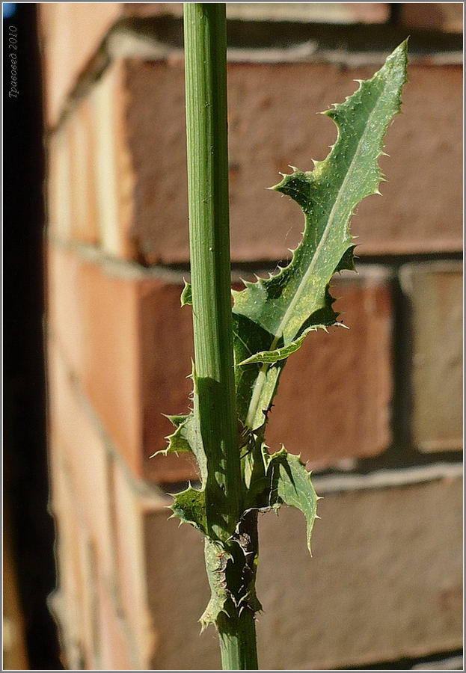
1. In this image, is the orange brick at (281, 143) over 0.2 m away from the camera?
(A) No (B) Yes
B
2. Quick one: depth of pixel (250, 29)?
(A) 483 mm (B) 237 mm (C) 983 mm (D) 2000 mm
A
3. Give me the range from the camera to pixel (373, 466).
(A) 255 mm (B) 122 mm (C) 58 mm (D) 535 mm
D
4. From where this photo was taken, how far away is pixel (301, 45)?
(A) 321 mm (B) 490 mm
B
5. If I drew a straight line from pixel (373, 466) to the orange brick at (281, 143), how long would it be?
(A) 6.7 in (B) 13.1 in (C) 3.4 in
A
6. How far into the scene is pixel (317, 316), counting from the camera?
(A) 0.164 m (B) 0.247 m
B
